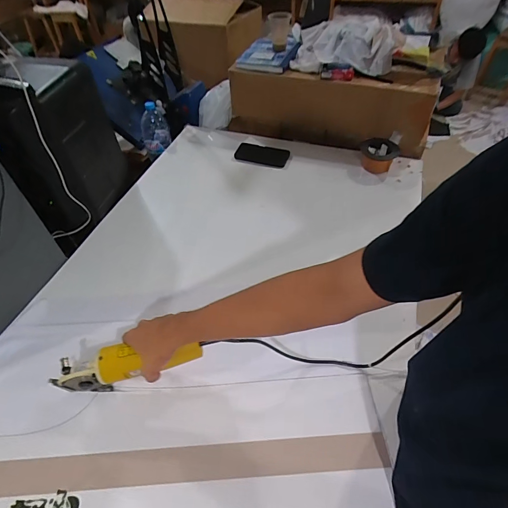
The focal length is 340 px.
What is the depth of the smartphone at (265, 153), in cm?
104.7
